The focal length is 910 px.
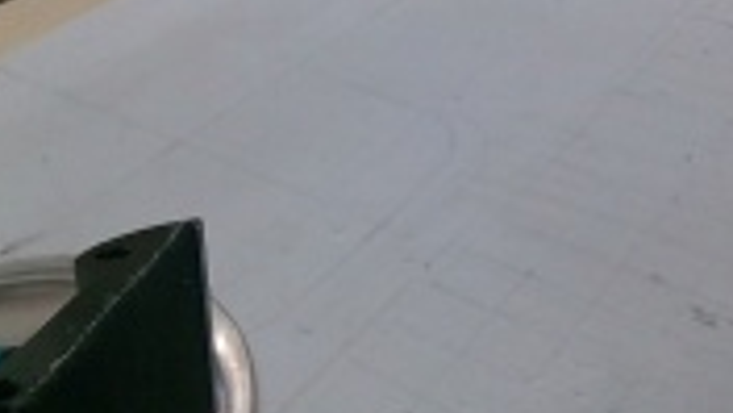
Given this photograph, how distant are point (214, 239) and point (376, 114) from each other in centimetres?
9.3

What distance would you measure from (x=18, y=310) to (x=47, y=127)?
11.8 cm

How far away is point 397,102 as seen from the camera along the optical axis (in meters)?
0.38

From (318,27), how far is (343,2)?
2.8 centimetres

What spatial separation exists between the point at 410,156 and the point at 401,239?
0.165 ft

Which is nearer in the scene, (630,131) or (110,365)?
(110,365)

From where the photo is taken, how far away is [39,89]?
0.42 metres

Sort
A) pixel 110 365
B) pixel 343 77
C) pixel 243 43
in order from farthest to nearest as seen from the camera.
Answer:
pixel 243 43, pixel 343 77, pixel 110 365

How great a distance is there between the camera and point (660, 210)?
310mm

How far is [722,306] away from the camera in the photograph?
27.0 cm

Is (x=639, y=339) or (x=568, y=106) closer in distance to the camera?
(x=639, y=339)

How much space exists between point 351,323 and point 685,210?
0.407 ft

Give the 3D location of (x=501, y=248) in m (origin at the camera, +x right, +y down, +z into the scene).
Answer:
(0.046, 0.014, 0.303)

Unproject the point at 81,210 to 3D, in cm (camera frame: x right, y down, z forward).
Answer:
(-10.4, 0.2, 34.4)

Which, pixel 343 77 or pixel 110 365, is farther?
pixel 343 77

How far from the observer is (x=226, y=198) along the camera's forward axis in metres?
0.34

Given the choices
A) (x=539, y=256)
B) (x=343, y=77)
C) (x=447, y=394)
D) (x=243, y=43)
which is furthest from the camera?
(x=243, y=43)

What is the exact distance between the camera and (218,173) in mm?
353

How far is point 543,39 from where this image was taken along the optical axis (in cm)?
41.2

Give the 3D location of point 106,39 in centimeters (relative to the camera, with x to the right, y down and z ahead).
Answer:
(-12.4, -8.0, 45.2)

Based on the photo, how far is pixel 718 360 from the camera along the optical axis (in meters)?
0.25

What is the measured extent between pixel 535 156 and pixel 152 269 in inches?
10.46

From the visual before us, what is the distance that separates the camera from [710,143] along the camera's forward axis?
13.32 inches
